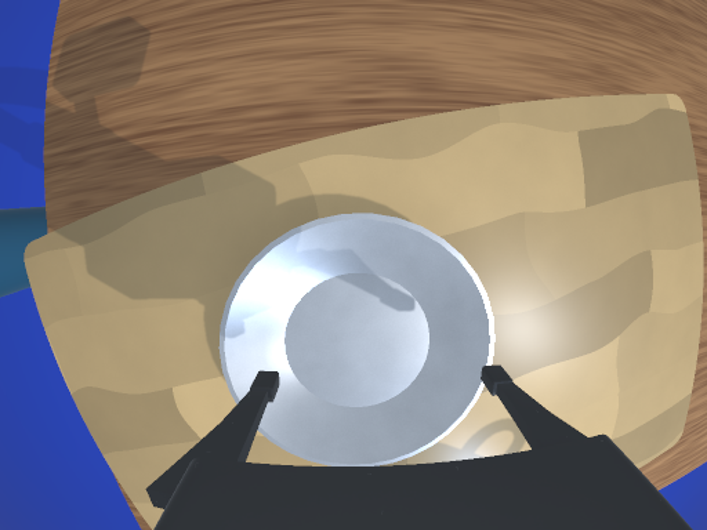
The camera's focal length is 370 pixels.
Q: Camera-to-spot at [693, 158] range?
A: The depth is 204 mm.
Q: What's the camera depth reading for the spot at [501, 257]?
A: Its depth is about 209 mm.
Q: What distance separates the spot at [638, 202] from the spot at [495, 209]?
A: Around 124 mm.
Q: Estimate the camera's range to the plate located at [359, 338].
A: About 209 mm.
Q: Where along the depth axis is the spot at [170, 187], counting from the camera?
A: Estimated at 194 mm.
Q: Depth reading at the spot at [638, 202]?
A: About 208 mm.
